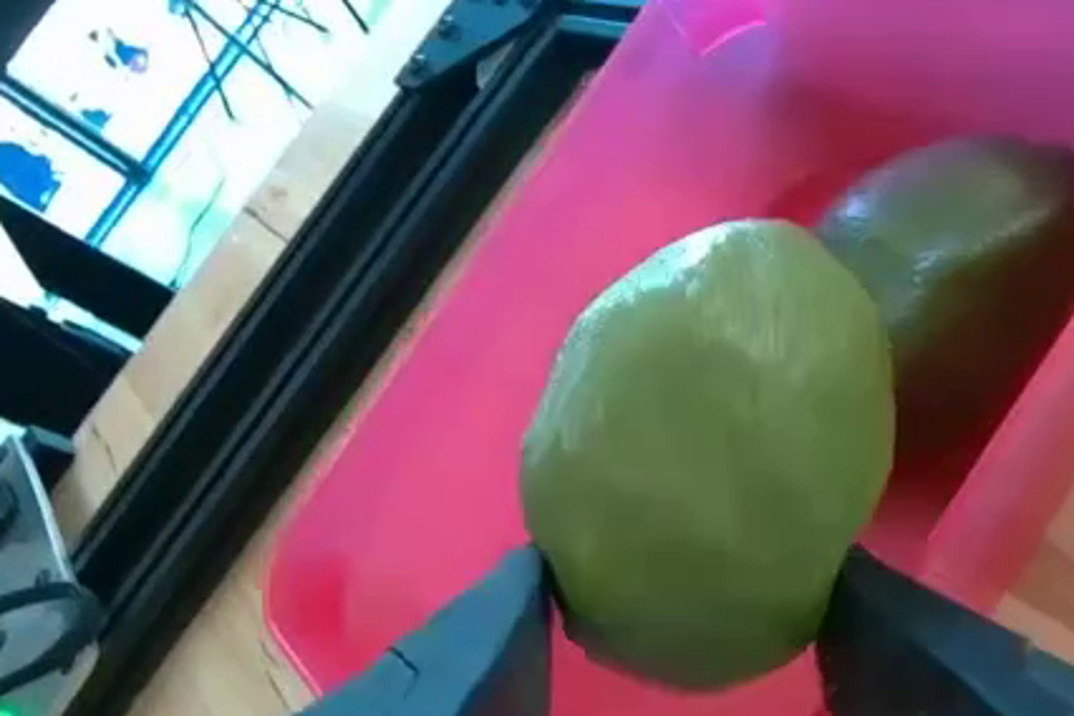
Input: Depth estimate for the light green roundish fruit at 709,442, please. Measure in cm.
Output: Around 9.0 centimetres
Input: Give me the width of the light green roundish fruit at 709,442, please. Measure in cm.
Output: Around 4.1 centimetres
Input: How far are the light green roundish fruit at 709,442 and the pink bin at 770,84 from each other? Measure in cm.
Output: Around 15.6 centimetres
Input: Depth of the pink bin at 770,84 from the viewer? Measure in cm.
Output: Around 21.2 centimetres
